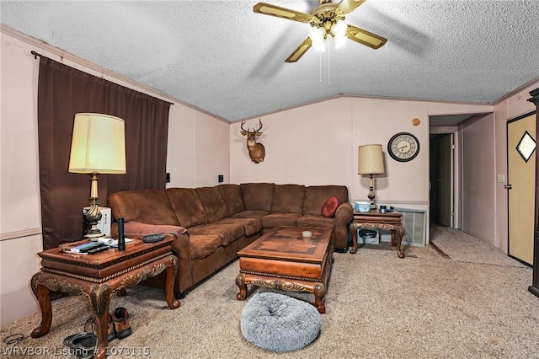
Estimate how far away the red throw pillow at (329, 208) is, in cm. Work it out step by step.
Edges: (335, 196), (325, 217)
Real size across the view: about 34.5 cm
Size in pixels = sqrt((335 - 325)^2 + (217 - 196)^2) = 23 px
Focal length: about 260 px
Depth = focal length * real size / size in pixels = 260 * 34.5 / 23 = 390.0 cm
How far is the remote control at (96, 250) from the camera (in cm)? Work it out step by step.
Edges: (86, 253), (109, 246)
Real size across the view: about 15.1 cm
Size in pixels = sqrt((109 - 86)^2 + (253 - 246)^2) = 24 px
Depth = focal length * real size / size in pixels = 260 * 15.1 / 24 = 163.6 cm
